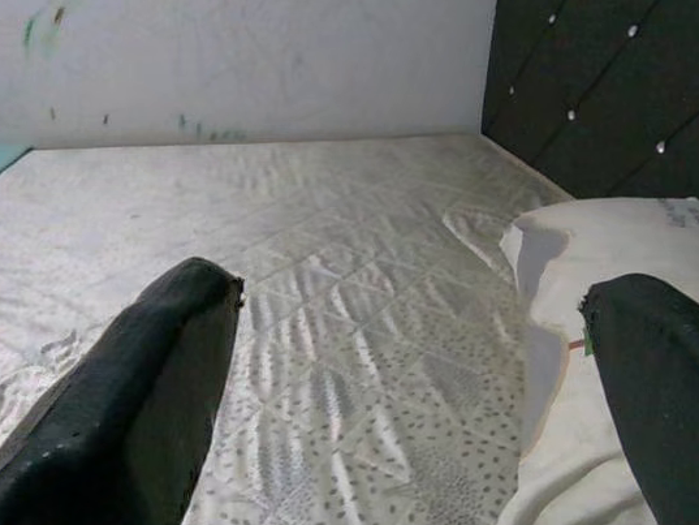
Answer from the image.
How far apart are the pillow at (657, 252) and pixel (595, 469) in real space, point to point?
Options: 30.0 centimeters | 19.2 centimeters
30.0 centimeters
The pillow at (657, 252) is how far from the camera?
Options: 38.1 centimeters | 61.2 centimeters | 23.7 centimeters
61.2 centimeters
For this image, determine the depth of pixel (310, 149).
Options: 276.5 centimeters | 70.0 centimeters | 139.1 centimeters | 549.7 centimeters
139.1 centimeters
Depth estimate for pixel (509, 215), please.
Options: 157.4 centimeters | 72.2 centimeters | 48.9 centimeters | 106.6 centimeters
106.6 centimeters
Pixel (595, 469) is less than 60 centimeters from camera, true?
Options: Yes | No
Yes
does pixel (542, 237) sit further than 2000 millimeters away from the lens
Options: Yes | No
No
